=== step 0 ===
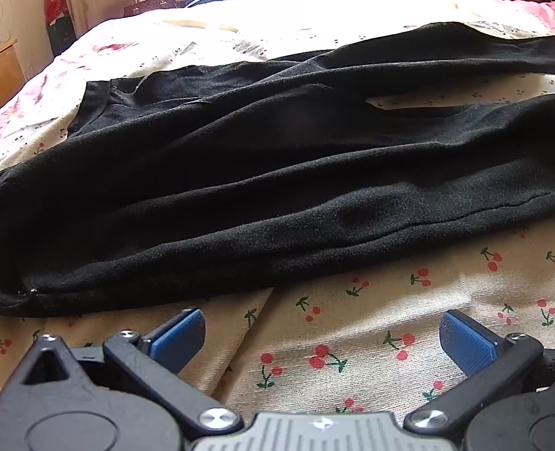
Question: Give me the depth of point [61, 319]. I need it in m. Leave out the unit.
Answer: 0.198

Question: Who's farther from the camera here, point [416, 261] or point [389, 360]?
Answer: point [416, 261]

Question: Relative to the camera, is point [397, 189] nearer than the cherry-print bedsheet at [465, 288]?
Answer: no

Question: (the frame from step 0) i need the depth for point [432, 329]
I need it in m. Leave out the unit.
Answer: 0.161

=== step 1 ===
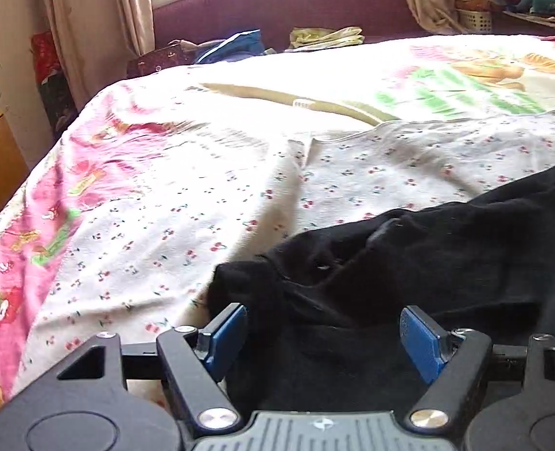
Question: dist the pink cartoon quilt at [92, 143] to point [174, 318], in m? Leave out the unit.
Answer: 0.593

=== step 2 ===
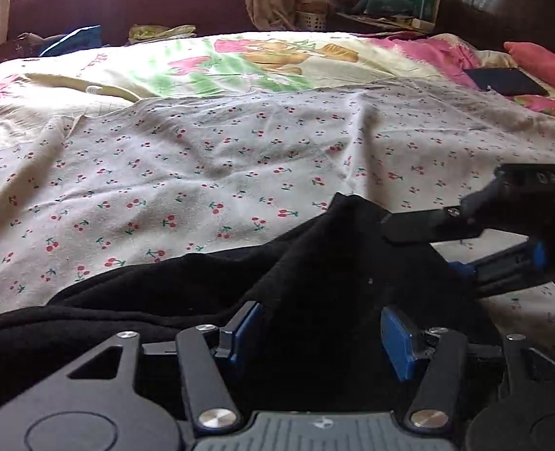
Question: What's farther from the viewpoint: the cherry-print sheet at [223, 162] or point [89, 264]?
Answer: cherry-print sheet at [223, 162]

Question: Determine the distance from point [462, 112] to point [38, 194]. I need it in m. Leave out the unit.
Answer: 0.662

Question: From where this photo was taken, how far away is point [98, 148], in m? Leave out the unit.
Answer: 0.405

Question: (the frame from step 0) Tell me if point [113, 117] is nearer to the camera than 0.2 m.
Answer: no

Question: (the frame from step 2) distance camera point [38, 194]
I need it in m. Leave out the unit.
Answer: 0.322

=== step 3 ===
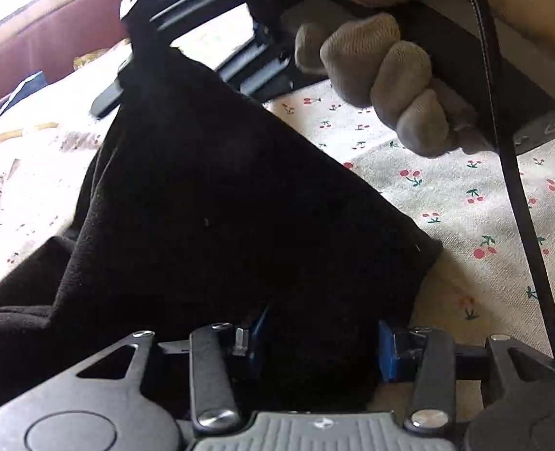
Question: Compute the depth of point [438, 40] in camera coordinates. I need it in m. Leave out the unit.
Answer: 0.105

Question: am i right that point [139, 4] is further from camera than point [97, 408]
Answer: yes

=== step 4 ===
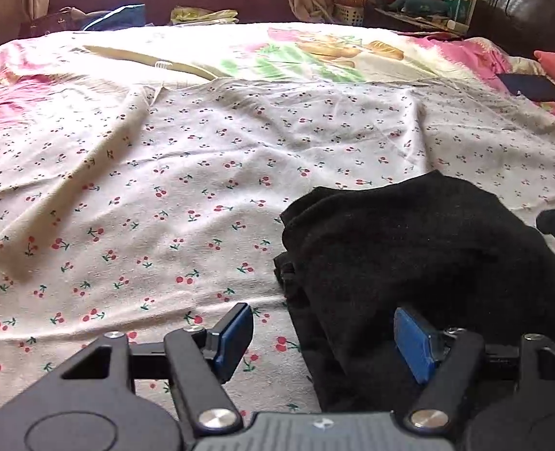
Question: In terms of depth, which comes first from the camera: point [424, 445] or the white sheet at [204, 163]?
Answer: point [424, 445]

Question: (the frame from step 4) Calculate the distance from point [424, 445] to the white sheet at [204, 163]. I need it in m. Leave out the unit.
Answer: 0.365

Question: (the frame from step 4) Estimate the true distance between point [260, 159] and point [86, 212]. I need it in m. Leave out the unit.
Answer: 0.199

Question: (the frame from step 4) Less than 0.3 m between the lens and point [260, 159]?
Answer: no

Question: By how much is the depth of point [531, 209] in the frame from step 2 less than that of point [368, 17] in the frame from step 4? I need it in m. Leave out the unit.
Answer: 1.597

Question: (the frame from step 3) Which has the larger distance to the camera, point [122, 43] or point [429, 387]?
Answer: point [122, 43]

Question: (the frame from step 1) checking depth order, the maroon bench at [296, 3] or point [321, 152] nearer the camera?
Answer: point [321, 152]

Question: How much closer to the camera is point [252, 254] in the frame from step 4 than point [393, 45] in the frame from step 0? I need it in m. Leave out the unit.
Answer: 0.089

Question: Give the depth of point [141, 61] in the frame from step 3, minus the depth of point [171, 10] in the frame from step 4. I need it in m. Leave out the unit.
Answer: -1.517

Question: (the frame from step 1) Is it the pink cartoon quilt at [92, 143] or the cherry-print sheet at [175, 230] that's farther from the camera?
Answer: pink cartoon quilt

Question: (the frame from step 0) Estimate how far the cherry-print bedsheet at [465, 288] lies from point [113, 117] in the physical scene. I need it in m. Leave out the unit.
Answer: 0.385

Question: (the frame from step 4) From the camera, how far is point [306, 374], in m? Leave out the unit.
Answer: 0.216

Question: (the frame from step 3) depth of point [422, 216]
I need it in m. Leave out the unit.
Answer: 0.196

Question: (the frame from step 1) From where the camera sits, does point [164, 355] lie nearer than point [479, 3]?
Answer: yes

